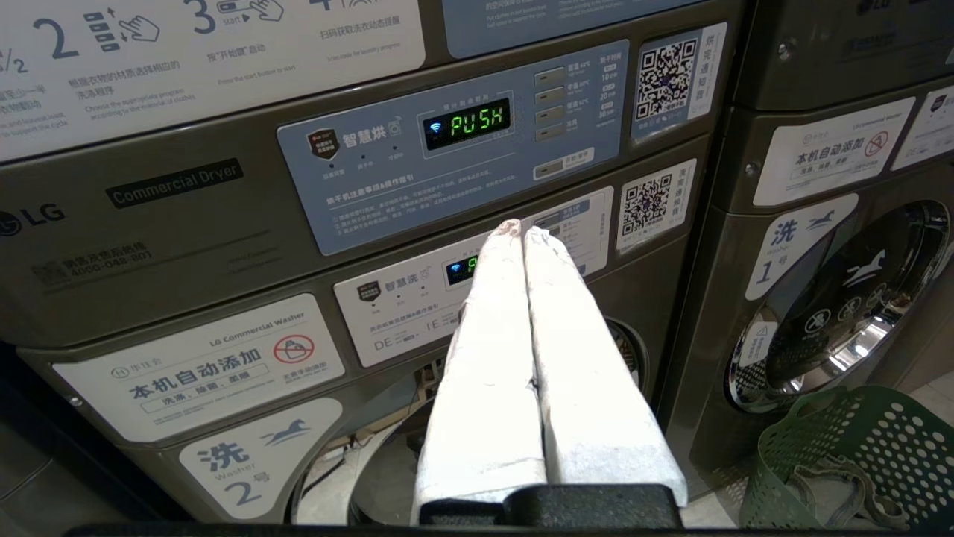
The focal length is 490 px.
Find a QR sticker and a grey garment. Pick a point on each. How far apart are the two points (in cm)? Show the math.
QR sticker: pixel (667, 62), depth ≈ 42.9 cm
Grey garment: pixel (832, 485), depth ≈ 111.3 cm
Difference across the image ≈ 94.9 cm
Depth difference = 111.3 - 42.9 = 68.4 cm
Distance = √(difference across the image² + depth difference²) = √(94.9² + 68.4²) = 117.0 cm
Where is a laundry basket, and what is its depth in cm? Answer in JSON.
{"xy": [876, 427], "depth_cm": 105.5}
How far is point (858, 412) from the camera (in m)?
1.061
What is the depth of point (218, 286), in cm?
35.9
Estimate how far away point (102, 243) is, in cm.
31.2
